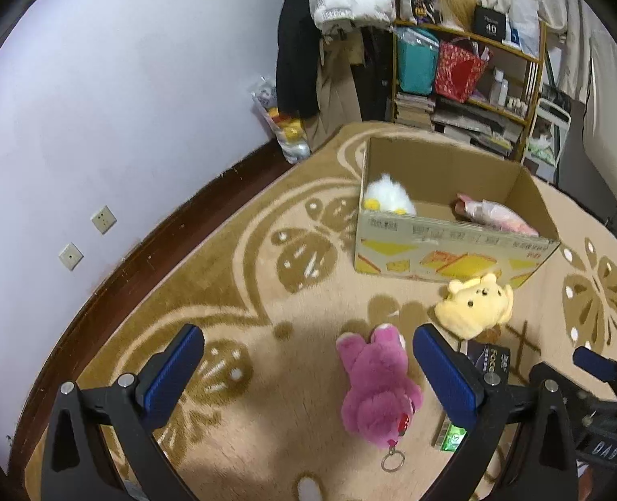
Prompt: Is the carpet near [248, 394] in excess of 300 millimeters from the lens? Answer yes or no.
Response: No

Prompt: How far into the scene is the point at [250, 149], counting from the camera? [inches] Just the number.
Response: 47.4

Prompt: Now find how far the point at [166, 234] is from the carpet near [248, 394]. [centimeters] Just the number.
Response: 98.5

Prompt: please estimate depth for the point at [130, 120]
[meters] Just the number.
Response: 0.642

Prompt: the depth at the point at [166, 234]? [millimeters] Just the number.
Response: 986

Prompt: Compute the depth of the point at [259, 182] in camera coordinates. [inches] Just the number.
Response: 49.3

